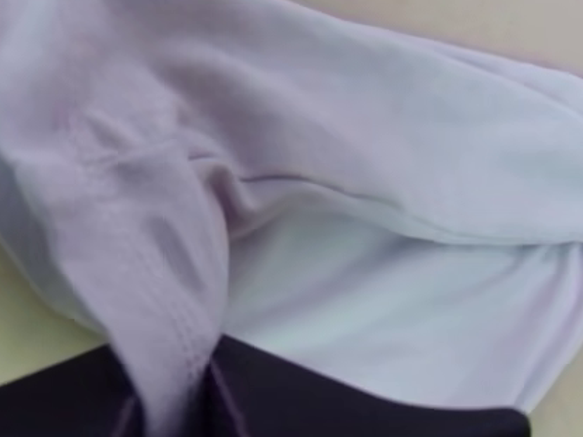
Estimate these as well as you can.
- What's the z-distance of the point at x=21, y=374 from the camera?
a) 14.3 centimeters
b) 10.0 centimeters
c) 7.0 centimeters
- b
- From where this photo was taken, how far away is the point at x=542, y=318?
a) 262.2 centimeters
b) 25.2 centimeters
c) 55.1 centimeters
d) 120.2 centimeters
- b
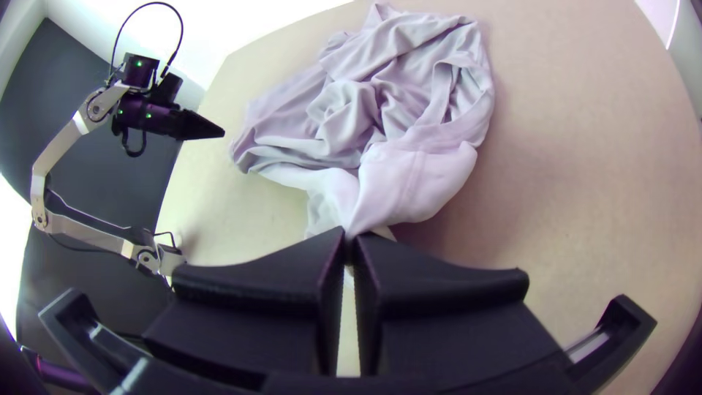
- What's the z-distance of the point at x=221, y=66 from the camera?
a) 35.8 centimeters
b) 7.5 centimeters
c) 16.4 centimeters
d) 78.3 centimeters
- d
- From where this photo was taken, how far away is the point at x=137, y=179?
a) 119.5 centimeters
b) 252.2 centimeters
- a
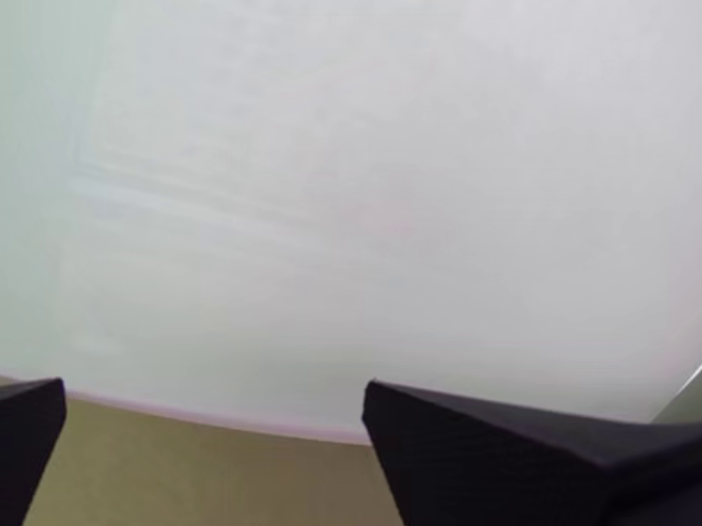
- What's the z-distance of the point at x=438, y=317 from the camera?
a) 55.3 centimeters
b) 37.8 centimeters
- a
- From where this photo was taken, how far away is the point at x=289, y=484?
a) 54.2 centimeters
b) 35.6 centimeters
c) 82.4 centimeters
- a
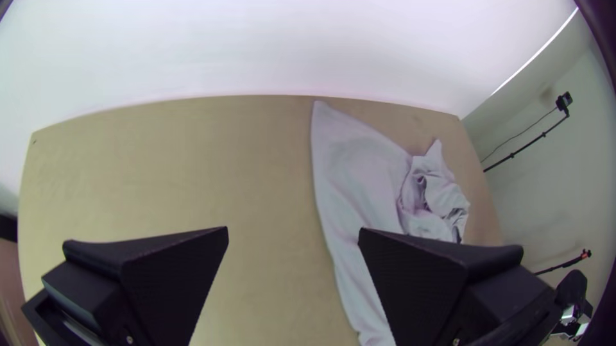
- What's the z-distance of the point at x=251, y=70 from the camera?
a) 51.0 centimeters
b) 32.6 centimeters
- b
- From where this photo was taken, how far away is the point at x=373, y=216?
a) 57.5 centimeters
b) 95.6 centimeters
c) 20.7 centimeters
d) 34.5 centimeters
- d
